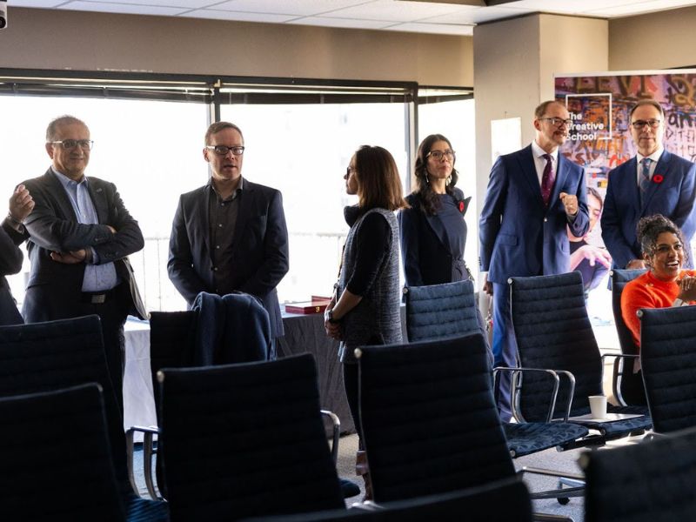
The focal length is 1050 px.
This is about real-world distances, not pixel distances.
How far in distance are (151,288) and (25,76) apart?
1824 millimetres

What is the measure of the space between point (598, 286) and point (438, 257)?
2.81 metres

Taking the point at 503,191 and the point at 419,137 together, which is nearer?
the point at 503,191

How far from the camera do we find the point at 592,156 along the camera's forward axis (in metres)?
7.28

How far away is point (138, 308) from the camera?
4559 millimetres

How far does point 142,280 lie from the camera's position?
7824mm

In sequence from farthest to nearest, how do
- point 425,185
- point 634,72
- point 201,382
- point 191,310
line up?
1. point 634,72
2. point 425,185
3. point 191,310
4. point 201,382

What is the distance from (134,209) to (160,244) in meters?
0.34

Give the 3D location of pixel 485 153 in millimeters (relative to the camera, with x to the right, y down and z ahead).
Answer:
(1061, -826, 8062)

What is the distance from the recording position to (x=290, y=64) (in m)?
8.01

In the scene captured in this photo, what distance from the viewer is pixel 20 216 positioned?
438 centimetres

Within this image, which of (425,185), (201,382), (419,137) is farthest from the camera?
(419,137)

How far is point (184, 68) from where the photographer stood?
7.57 meters

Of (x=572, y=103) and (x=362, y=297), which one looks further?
(x=572, y=103)

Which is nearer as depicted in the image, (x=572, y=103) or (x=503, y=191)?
(x=503, y=191)

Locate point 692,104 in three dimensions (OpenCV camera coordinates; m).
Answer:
(2.32, -1.05, 7.08)

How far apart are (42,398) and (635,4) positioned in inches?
234

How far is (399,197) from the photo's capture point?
4109 millimetres

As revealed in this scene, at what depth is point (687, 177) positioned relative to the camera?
19.3 feet

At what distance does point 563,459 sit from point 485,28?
3.75 m

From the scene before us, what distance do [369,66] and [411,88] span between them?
401 millimetres

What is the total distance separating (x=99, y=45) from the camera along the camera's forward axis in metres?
7.23

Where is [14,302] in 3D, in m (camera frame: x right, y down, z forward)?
(-1.34, 0.17, 4.22)
